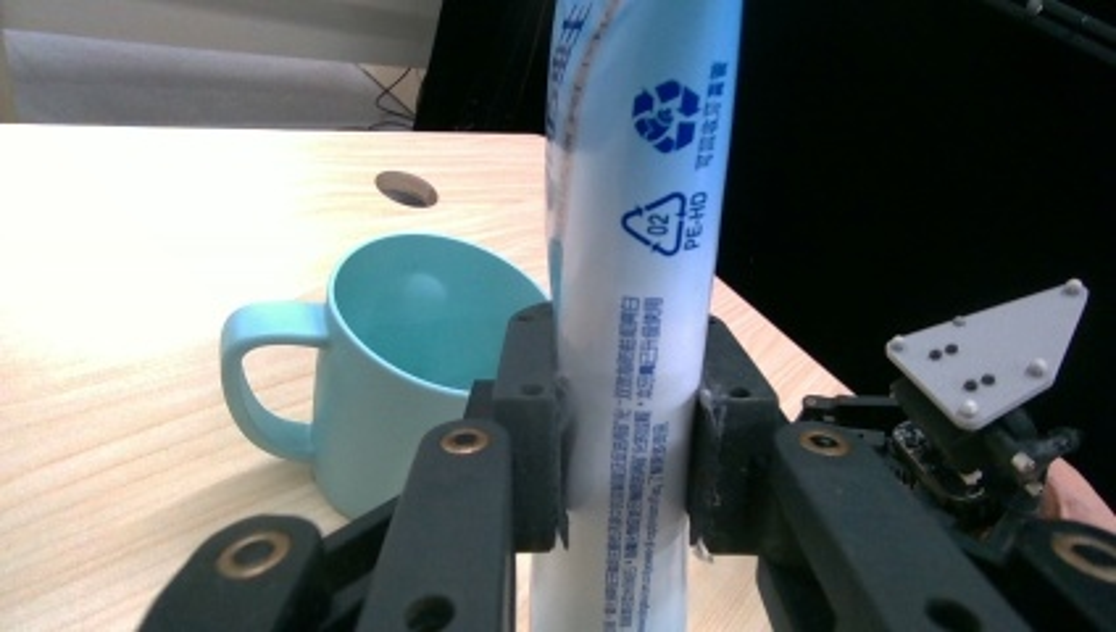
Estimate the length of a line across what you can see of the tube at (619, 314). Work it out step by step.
Actual span ≈ 2.1 cm
Opposite edges: (555, 310), (705, 320)
Span in the image = √((705 − 555)² + (320 − 310)²) = 150 px
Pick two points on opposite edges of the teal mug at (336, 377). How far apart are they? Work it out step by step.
Actual span ≈ 10.8 cm
Opposite edges: (274, 452), (451, 240)
Span in the image = √((451 − 274)² + (452 − 240)²) = 276 px
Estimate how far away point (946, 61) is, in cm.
88.9
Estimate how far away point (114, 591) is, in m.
0.187
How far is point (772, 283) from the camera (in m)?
1.138
